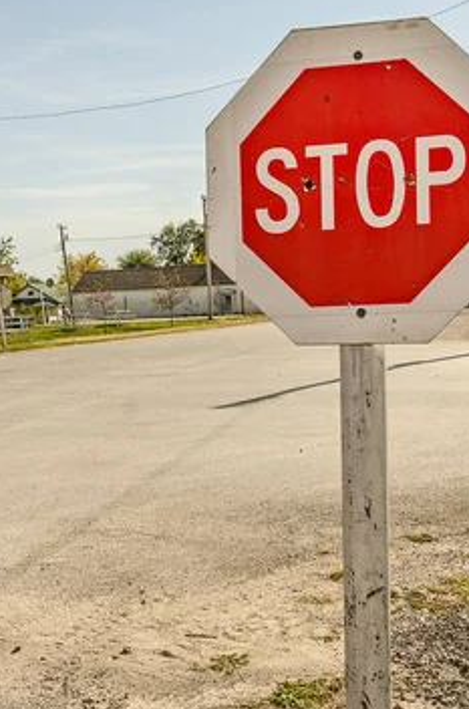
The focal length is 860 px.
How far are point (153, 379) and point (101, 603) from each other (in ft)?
37.7

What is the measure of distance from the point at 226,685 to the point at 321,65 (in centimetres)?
222

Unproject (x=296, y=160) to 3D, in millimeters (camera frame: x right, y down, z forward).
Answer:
(145, -452, 2023)

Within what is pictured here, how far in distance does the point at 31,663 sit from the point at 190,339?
2857 centimetres

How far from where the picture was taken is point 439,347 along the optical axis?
806 inches

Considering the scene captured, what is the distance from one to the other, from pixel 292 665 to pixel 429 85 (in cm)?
225

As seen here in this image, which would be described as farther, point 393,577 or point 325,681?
point 393,577

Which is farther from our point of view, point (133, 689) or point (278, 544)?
point (278, 544)

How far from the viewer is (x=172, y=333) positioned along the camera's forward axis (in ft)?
130

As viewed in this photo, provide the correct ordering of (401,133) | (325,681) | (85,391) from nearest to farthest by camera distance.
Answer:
(401,133) < (325,681) < (85,391)

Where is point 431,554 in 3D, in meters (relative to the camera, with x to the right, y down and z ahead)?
(1.07, 1.08, 4.62)

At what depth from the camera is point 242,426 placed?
9556 mm

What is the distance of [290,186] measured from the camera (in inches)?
80.1

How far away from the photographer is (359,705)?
207cm

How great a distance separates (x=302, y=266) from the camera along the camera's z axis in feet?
6.67

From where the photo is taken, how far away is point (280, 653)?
3415 mm

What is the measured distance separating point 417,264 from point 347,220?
0.19 meters

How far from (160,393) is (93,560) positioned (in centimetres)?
833

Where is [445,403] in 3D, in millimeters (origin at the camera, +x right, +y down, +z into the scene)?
(2596, 609, 10569)

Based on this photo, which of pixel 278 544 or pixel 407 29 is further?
pixel 278 544

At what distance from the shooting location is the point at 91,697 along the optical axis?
3097 mm

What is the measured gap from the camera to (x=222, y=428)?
9.48m

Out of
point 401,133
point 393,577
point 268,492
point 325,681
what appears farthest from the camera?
point 268,492
